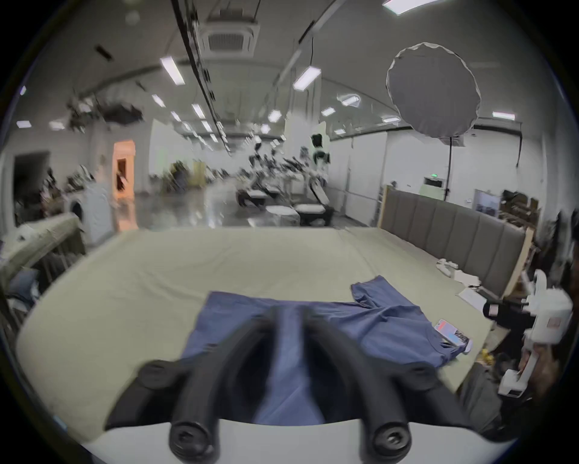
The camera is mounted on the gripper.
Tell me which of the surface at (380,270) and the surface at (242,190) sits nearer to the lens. The surface at (380,270)
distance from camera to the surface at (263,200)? 392 cm
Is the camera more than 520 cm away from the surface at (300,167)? Nope
